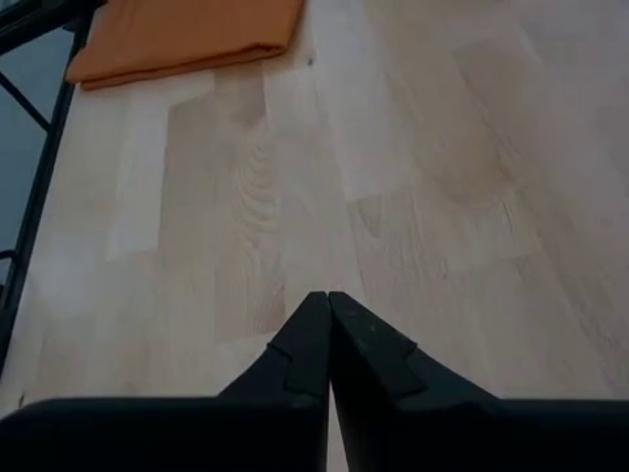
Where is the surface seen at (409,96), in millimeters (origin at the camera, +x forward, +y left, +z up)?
(275, -60, 89)

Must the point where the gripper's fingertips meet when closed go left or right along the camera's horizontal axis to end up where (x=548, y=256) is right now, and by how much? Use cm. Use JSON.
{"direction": "right", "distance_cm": 10.4}

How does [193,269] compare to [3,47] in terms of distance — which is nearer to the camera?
[193,269]

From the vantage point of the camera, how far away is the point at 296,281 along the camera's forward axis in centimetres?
23.5

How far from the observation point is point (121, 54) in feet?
1.278

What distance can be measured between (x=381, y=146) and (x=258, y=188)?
0.270 ft

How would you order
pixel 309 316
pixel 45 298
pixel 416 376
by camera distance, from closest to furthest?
pixel 416 376, pixel 309 316, pixel 45 298

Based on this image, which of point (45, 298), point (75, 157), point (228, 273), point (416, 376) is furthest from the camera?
point (75, 157)

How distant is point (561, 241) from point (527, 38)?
14.1 cm

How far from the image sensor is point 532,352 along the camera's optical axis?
18.4 centimetres

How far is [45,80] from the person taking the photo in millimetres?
453

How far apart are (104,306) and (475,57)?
28.6 centimetres

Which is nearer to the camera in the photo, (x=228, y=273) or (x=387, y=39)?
(x=228, y=273)

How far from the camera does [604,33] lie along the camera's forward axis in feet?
0.828

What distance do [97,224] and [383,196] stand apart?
0.696 feet

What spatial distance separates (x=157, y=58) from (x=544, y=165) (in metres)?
0.317

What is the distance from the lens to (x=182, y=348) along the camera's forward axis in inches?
9.28

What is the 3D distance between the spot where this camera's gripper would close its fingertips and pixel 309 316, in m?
0.022

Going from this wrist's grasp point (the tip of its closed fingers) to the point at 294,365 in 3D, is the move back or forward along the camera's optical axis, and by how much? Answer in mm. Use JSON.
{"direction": "back", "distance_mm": 43}

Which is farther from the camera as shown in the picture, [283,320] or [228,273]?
[228,273]

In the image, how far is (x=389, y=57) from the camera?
29.9 cm

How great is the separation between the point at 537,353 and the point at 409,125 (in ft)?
0.480

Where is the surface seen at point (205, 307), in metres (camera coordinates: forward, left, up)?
(0.244, 0.064, -0.042)

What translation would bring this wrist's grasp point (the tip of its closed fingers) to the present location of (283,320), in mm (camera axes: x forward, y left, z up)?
(116, 20, -26)

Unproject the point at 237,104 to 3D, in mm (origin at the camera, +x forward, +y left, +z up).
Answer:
(326, 60, 102)

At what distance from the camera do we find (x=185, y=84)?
360 mm

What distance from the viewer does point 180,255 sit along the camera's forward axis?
0.884 feet
